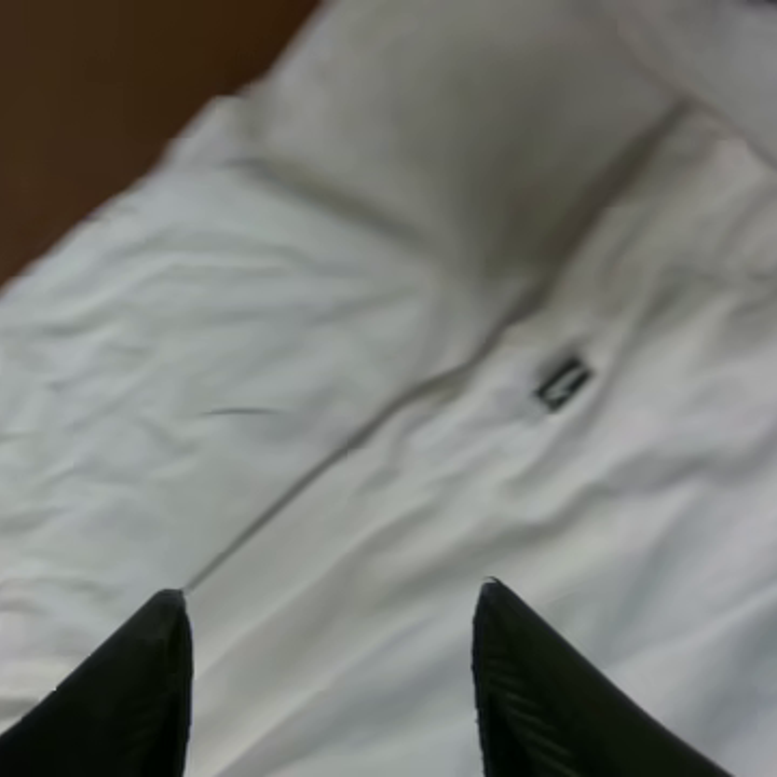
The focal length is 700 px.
pointing at the white fabric at x=516, y=184: required horizontal and vertical move -> right: 61 millimetres, up: 36 millimetres
How far do I shift left or right to line up with the small dark label at x=570, y=376? -> right: 75 millimetres
How much more must the gripper move forward for its fingers to be level with the small dark label at x=570, y=376? -> about 127 millimetres
